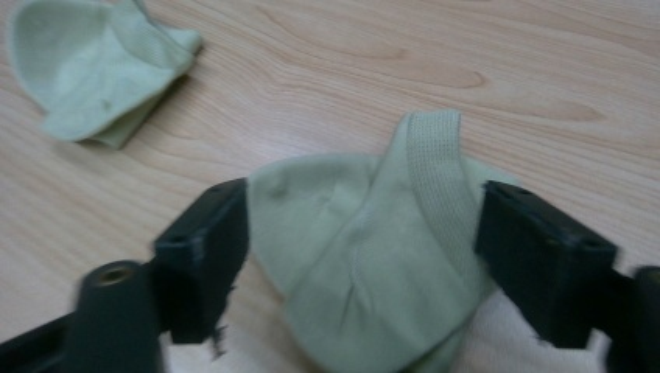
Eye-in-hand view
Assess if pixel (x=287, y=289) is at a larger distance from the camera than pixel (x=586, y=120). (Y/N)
N
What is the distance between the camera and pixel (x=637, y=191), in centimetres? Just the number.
13.0
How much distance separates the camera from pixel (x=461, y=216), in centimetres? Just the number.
9.7
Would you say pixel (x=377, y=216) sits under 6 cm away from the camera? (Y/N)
N
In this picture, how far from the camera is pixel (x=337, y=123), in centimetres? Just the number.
15.8
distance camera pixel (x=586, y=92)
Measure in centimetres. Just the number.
15.5
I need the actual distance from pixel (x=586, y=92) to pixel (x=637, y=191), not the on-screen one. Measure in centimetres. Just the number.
5.2
